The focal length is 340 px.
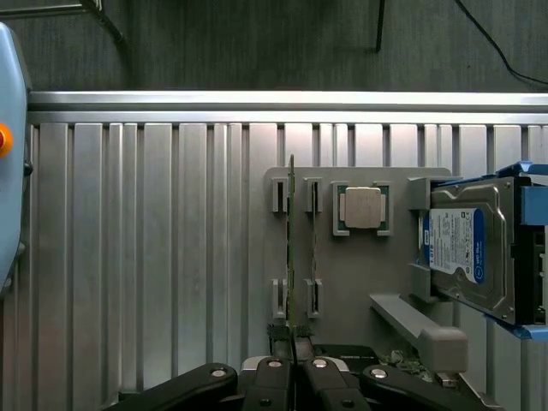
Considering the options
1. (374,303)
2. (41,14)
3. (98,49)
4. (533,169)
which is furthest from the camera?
(98,49)

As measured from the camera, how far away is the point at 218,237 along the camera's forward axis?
0.378 m

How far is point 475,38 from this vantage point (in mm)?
1250

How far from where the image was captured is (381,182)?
36.2 cm

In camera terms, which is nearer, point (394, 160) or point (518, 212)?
point (518, 212)

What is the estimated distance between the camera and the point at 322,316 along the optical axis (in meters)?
0.349

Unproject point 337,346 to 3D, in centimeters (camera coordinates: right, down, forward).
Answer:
(6.6, 13.9, 34.2)

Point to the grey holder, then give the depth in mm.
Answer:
(360, 282), 372 mm

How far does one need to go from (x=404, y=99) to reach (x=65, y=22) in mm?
1359

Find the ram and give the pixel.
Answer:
(291, 248)

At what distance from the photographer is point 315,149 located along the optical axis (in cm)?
38.4

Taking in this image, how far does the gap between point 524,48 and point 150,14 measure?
139.8 cm

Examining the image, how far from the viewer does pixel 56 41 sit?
1219 millimetres

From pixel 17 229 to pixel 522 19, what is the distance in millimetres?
1680

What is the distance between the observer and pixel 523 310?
0.737 ft

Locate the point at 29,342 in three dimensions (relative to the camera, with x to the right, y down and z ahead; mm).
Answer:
(-273, 150, 373)

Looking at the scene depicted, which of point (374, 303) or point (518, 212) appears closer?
point (518, 212)

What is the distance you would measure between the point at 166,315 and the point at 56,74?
1238mm

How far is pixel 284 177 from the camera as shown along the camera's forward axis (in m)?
0.351
